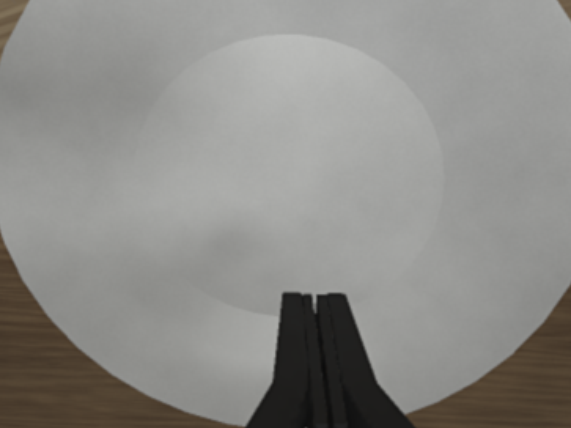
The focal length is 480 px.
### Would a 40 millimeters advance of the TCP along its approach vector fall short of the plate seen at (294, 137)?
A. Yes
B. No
A.

